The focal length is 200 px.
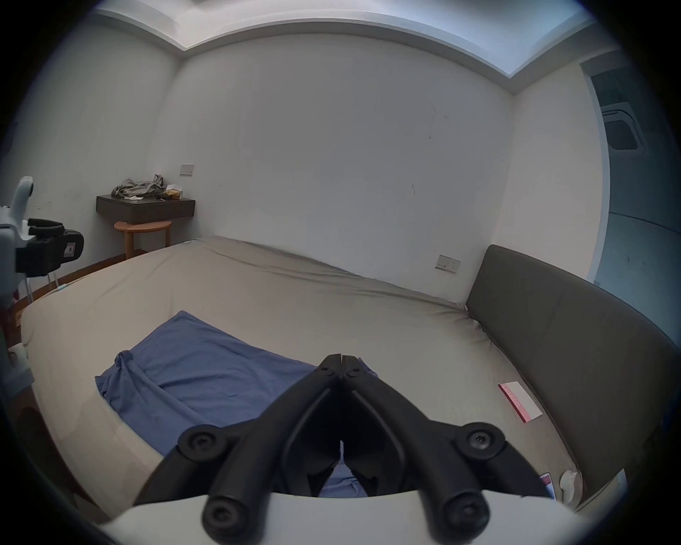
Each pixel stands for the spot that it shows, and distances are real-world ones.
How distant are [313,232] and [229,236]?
67.4cm

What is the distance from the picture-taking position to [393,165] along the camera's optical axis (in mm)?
1137

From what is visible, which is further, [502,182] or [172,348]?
[502,182]

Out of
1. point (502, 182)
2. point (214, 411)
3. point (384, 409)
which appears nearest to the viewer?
point (384, 409)

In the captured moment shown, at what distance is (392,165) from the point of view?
3.739 feet

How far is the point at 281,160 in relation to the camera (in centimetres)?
119.5

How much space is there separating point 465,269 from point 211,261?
1.616 metres

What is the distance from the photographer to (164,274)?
67.4cm

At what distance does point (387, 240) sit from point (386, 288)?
31.1cm

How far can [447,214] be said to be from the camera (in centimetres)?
118.4

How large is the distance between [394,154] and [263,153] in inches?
35.05

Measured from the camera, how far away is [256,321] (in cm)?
62.2

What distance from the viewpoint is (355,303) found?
3.080 ft

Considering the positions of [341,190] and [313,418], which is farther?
[341,190]

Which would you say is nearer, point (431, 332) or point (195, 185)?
point (431, 332)

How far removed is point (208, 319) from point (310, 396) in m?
0.631

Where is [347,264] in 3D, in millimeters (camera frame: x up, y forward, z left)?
(55, 1359, -50)

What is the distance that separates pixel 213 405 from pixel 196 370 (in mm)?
106

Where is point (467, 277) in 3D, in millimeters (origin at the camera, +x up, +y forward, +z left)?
(-33, 1286, -928)

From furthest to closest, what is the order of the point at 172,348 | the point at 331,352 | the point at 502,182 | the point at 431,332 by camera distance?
the point at 502,182, the point at 431,332, the point at 331,352, the point at 172,348

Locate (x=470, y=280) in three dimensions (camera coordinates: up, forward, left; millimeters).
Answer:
(-57, 1289, -955)

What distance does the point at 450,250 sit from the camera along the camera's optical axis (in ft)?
4.102

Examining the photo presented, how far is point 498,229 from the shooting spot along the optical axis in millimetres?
1126
